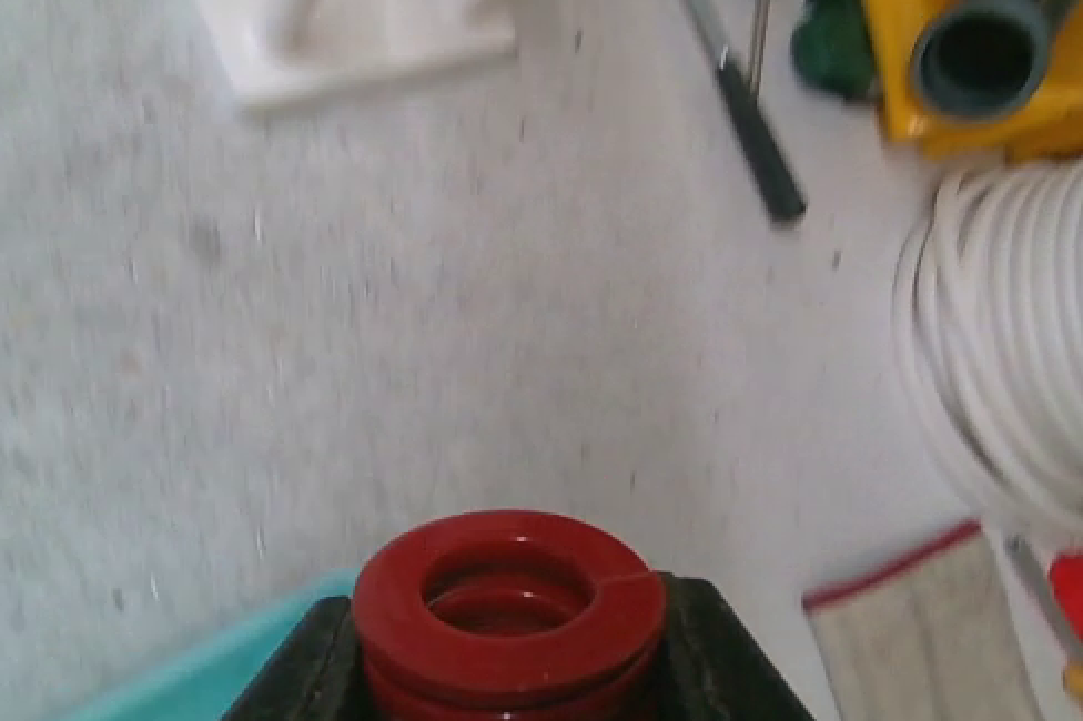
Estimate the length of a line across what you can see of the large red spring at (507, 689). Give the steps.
Actual span ≈ 2.5 cm
Opposite edges: (371, 689), (651, 689)
Span in the image = 651 − 371 = 280 px
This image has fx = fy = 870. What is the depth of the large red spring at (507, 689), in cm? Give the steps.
Depth = focal length × actual span ÷ span in the image = 870 × 2.5 ÷ 280 = 7.8 cm
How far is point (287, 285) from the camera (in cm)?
28.6
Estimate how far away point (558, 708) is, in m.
0.07
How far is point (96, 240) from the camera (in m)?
0.26
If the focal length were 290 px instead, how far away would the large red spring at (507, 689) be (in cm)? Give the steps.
Depth = focal length × actual span ÷ span in the image = 290 × 2.5 ÷ 280 = 2.6 cm
